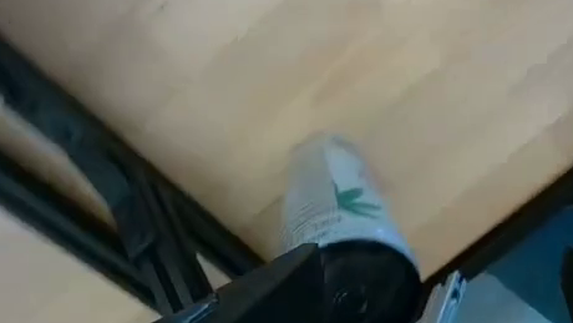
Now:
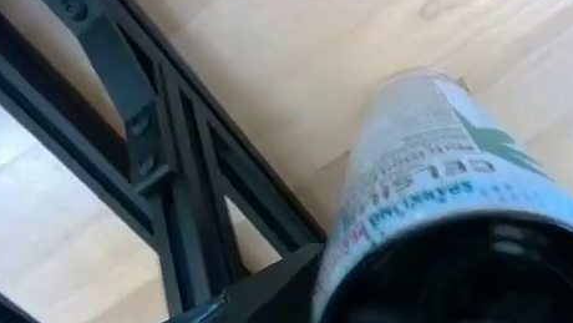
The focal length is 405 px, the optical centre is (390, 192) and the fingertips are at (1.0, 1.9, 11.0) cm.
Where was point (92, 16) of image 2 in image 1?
[77, 139]
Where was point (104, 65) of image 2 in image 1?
[92, 172]
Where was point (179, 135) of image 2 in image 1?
[154, 212]
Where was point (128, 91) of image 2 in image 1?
[112, 188]
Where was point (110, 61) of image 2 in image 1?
[96, 168]
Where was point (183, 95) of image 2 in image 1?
[150, 181]
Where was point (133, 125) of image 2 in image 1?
[119, 211]
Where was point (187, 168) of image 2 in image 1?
[164, 233]
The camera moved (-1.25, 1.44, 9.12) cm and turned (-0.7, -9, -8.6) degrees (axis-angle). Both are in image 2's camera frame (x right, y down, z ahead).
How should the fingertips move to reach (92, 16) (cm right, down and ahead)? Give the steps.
Match in image 1: (77, 139)
Lens distortion: small
Corrected for the turn = (77, 139) rotated by (0.7, 9, 8.6) degrees = (178, 102)
Parallax in x = 178 - 92 = 86 px
Pixels from centre = 178 - 390 = -212 px
Depth = (focal length * move right - pixels from centre * move ahead) / parallax = (405 * (-1.25) - (-212) * 9.12) / 86 = (-506.25 - (-1933.44)) / 86 = 1427.19 / 86 = 16.6 cm
Right of the camera ~ -12.4 cm
Down from the camera ~ -7.3 cm
Offset = (right, down, depth) - fingertips = (-12.4, -7.3, 16.6) - (1.0, 1.9, 11.0) = (-13.4, -9.2, 5.6) cm
Is that point where the fingertips would close? no
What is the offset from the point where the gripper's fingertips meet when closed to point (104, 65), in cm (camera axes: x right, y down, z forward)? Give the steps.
Match in image 1: (92, 172)
Lens distortion: small
Corrected for the turn = (92, 172) rotated by (0.7, 9, 8.6) degrees = (186, 133)
Parallax in x = 186 - 104 = 82 px
Pixels from centre = 186 - 390 = -204 px
Depth = (focal length * move right - pixels from centre * move ahead) / parallax = (405 * (-1.25) - (-204) * 9.12) / 82 = (-506.25 - (-1860.48)) / 82 = 1354.23 / 82 = 16.5 cm
Right of the camera ~ -11.9 cm
Down from the camera ~ -5.3 cm
Offset = (right, down, depth) - fingertips = (-11.9, -5.3, 16.5) - (1.0, 1.9, 11.0) = (-12.9, -7.2, 5.5) cm
Is that point where the fingertips would close? no
